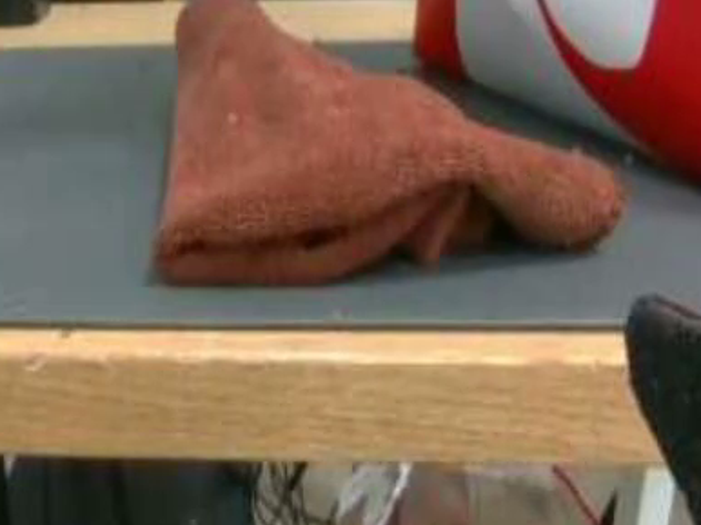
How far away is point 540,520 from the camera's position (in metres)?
1.164

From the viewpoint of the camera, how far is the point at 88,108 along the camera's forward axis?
0.448m

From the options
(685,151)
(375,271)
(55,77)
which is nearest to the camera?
(375,271)

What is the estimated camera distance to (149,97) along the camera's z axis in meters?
0.476

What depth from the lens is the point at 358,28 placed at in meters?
0.708

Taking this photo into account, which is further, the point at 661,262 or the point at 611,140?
the point at 611,140

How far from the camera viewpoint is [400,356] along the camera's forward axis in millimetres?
225

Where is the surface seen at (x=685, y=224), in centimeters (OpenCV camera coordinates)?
(10.6, -0.9, 31.3)

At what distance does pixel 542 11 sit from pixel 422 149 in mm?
188

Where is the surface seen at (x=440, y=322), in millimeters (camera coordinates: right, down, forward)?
(22, 12, 238)

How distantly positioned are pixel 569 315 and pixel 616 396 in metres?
0.021

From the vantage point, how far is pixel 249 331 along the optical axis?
0.230 metres

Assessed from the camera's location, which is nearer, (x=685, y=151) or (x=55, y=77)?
(x=685, y=151)

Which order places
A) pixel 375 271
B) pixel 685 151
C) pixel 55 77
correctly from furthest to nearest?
pixel 55 77 > pixel 685 151 > pixel 375 271

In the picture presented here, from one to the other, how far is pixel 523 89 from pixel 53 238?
252 millimetres

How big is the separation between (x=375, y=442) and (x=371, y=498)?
0.951m

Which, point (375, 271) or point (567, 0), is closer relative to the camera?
point (375, 271)

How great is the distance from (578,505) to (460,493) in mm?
143

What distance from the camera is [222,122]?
0.950ft

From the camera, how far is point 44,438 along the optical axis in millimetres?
220

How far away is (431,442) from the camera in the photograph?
23.1 cm

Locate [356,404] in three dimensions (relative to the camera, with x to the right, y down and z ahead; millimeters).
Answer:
(1, 27, 226)

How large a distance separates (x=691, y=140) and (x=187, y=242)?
201 millimetres
